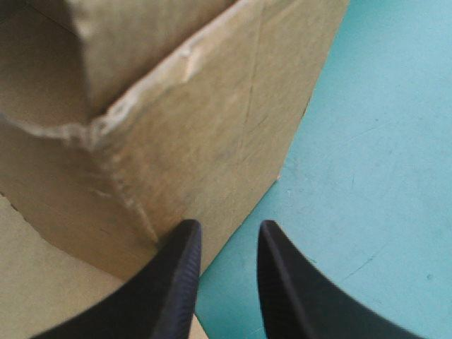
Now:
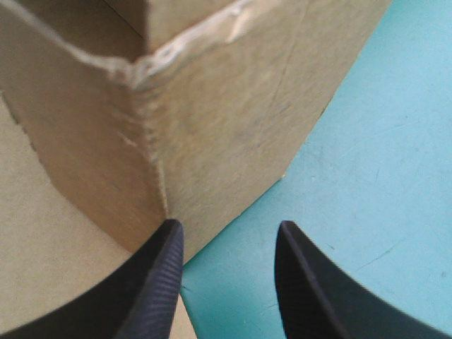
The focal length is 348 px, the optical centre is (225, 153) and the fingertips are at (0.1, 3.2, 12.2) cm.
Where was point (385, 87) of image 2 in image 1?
[353, 91]
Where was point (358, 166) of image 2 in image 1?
[333, 174]
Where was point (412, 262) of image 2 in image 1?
[395, 268]
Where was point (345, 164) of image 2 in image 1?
[319, 173]
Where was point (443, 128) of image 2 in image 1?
[414, 127]
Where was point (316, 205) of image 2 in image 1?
[294, 218]
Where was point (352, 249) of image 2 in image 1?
[333, 261]
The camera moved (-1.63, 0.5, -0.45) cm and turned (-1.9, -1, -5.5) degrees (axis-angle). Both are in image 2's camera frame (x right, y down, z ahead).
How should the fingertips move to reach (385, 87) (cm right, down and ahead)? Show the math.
Match in image 1: (353, 91)
Lens distortion: small
With the camera's turn undone = (353, 91) rotated by (1.9, 1, 5.5) degrees = (367, 92)
Disparity in x = 367 - 385 = -18 px
Pixels from centre = 367 - 225 = 142 px
Depth = (focal length * move right - pixels from centre * move ahead) / disparity = (348 * (-1.63) - 142 * (-0.45)) / (-18) = (-567.24 - (-63.9)) / (-18) = -503.34 / (-18) = 28.0 cm
Right of the camera = (x - centre x) * depth / focal length = (385 - 225) * 28.0 / 348 = 12.9 cm
Down from the camera = (y - centre y) * depth / focal length = (87 - 153) * 28.0 / 348 = -5.3 cm
From the fingertips = (right, down, depth) - fingertips = (12.9, -5.3, 28.0) - (0.1, 3.2, 12.2) = (12.8, -8.5, 15.8) cm
Between the fingers? no
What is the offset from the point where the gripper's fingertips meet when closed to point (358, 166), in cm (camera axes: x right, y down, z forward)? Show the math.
Match in image 1: (333, 174)
Lens distortion: small
With the camera's turn undone = (333, 174) rotated by (1.9, 1, 5.5) degrees = (337, 173)
Disparity in x = 337 - 358 = -21 px
Pixels from centre = 337 - 225 = 112 px
Depth = (focal length * move right - pixels from centre * move ahead) / disparity = (348 * (-1.63) - 112 * (-0.45)) / (-21) = (-567.24 - (-50.4)) / (-21) = -516.84 / (-21) = 24.6 cm
Right of the camera = (x - centre x) * depth / focal length = (358 - 225) * 24.6 / 348 = 9.4 cm
Down from the camera = (y - centre y) * depth / focal length = (166 - 153) * 24.6 / 348 = 0.9 cm
From the fingertips = (right, down, depth) - fingertips = (9.4, 0.9, 24.6) - (0.1, 3.2, 12.2) = (9.3, -2.3, 12.4) cm
Between the fingers? no
